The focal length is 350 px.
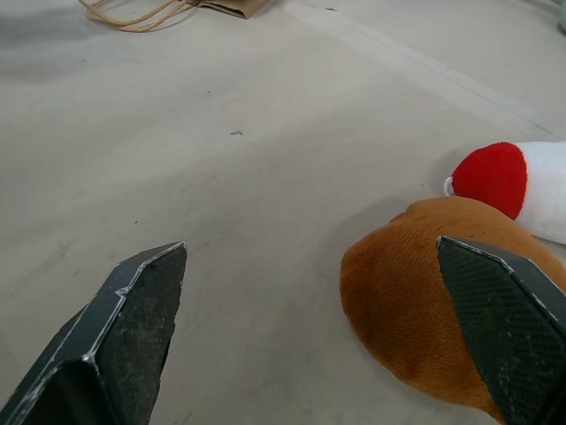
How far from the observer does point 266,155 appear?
0.216 metres

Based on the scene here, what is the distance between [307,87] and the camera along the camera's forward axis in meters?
0.268

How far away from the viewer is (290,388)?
0.127 m

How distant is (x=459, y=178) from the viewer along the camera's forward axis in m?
0.205

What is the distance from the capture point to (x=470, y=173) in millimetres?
201

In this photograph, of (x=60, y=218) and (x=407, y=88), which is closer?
(x=60, y=218)

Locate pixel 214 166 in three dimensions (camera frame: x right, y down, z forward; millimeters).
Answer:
(-38, -28, 207)

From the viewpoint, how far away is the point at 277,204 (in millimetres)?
190

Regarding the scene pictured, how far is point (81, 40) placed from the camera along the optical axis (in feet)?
0.945

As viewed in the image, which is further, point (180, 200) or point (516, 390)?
point (180, 200)

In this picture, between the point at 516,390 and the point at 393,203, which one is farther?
the point at 393,203

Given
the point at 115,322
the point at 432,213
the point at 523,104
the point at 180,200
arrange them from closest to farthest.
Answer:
the point at 115,322 → the point at 432,213 → the point at 180,200 → the point at 523,104

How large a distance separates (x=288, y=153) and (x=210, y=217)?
6.8 cm

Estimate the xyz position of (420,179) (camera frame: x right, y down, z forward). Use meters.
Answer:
(0.085, -0.020, 0.207)

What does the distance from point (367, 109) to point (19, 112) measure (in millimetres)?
236

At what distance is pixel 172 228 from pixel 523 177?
0.181 metres

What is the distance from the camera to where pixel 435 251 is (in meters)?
0.122

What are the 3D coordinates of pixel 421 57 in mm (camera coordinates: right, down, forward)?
(128, -139, 309)

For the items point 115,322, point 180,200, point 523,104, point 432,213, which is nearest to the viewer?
point 115,322

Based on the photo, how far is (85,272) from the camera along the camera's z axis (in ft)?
0.514

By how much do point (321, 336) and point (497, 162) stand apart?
136 millimetres

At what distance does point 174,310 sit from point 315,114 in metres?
0.188

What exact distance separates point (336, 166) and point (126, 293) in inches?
6.51
